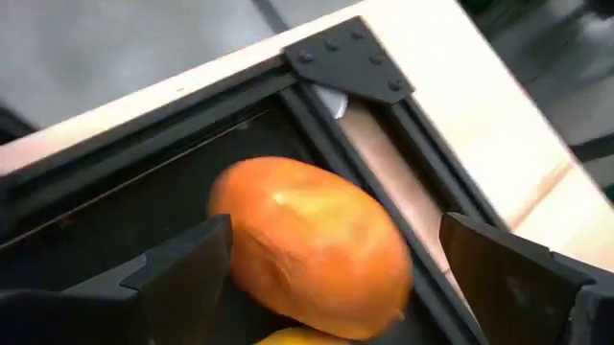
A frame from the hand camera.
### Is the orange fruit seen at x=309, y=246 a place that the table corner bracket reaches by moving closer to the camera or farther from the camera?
closer

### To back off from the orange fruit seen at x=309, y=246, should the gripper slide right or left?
right

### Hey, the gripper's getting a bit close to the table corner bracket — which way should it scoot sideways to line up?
right

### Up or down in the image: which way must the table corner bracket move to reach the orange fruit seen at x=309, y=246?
down

